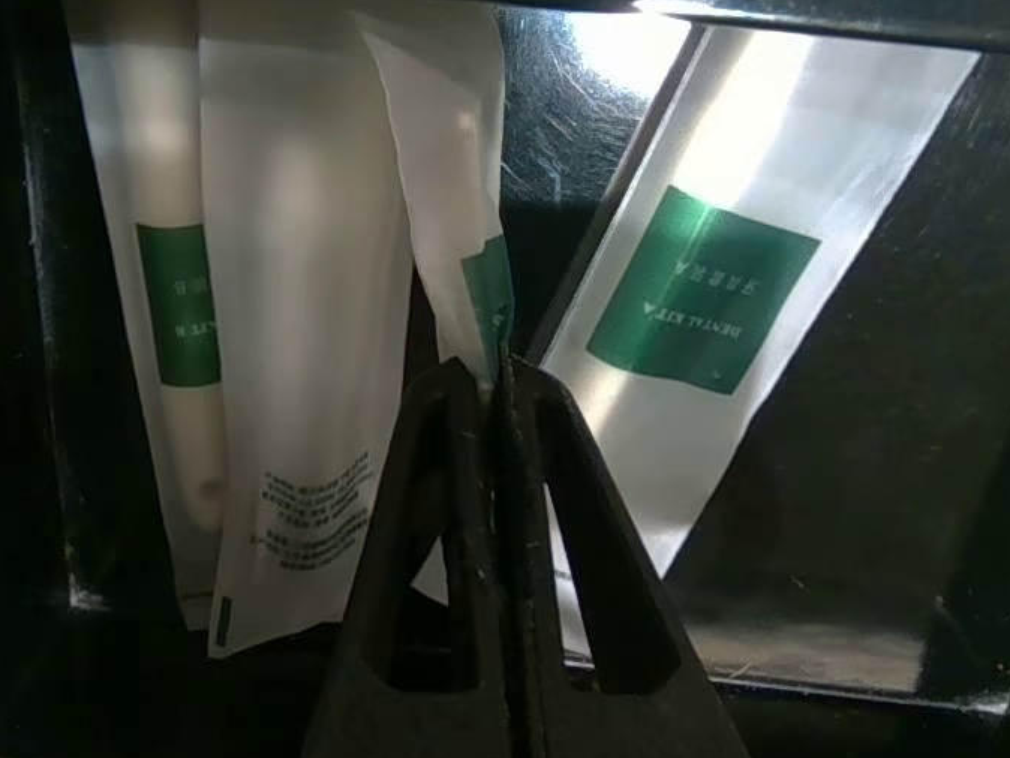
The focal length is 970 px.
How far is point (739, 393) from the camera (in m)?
0.163
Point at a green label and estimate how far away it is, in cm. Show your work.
Position in the image: (712, 273)
Edges: (658, 376), (742, 217)
Span in pixels = sqrt((742 - 658)^2 + (376 - 217)^2) = 180 px
Actual span ≈ 2.8 cm
Distance = focal length * actual span / span in pixels = 970 * 2.8 / 180 = 15.1 cm
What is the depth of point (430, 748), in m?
0.080
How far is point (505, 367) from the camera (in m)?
0.125
